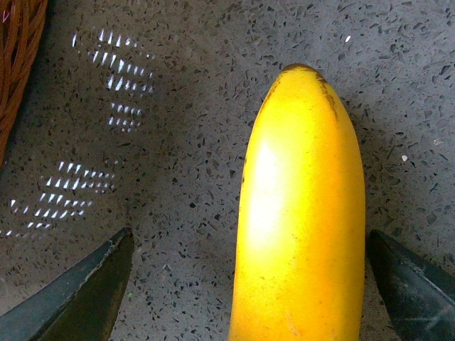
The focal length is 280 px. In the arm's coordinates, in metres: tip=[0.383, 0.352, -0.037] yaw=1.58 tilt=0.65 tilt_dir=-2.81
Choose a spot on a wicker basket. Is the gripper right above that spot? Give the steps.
Wicker basket: at (21, 15)
Spot straight below the gripper: (249, 237)
Error right in the image ~ -0.094 m
Error up in the image ~ 0.088 m
Image right, in the arm's axes = (cos(yaw), sin(yaw)) = (cos(1.58), sin(1.58)) = (-0.009, 1.000)
Image up, in the arm's axes = (-sin(yaw), cos(yaw)) = (-1.000, -0.009)
Move = error right * image right + error up * image up = -0.094 * (-0.009, 1.000) + 0.088 * (-1.000, -0.009) = (-0.087, -0.095) m
Target = tip + move = (0.383, 0.352) + (-0.087, -0.095) = (0.296, 0.257) m
Length of the move = sqrt((-0.087)**2 + (-0.095)**2) = 0.129 m
Lined up (within 0.02 m)? 0.129 >= 0.02, so no
